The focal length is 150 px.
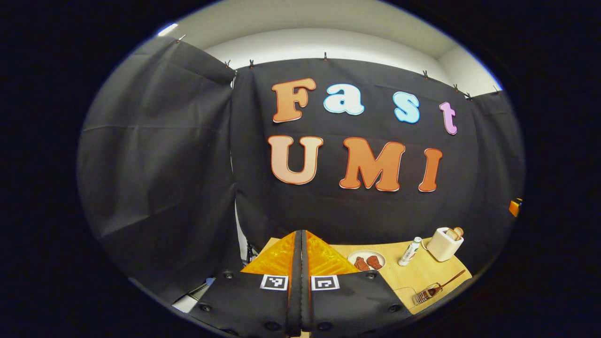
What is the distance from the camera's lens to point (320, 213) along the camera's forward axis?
2.675 ft

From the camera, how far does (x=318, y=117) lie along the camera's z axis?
75.2 cm

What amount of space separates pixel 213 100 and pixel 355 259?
4.063 ft

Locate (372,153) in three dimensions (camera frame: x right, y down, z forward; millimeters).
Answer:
(373, -93, 711)

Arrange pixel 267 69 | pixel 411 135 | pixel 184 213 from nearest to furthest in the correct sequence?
pixel 184 213 → pixel 411 135 → pixel 267 69

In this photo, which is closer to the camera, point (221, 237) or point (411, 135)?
point (411, 135)

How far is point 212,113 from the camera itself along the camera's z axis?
0.700 m

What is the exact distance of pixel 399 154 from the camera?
672 millimetres

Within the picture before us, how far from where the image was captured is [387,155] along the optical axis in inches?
27.19

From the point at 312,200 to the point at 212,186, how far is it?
581 mm

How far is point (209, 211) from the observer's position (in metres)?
0.724

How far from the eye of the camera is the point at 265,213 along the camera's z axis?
3.151 feet

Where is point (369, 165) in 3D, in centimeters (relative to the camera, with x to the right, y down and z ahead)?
(35.8, -1.9, 72.0)

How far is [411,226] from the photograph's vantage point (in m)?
0.684

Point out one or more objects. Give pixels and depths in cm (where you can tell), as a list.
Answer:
- plate (366,259): 54.0 cm
- spoon (434,291)
- desk (422,274)
- toaster (444,243)
- bottle (409,251): 41.4 cm

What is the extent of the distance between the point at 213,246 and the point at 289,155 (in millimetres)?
820

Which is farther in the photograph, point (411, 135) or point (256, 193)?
point (256, 193)

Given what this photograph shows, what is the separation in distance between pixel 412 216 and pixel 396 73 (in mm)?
1019
